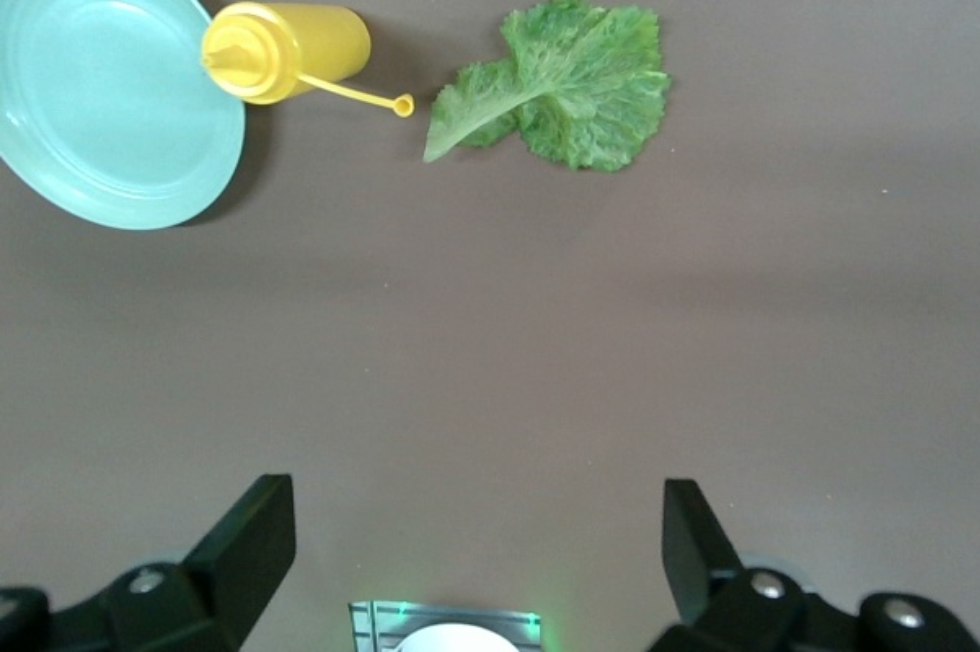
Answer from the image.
Would it be wrong to say the gripper is to the right of the leaf in the wrist camera image? yes
For the leaf to stay on its side of the gripper but get farther away, must it move right or left in the camera's view? right
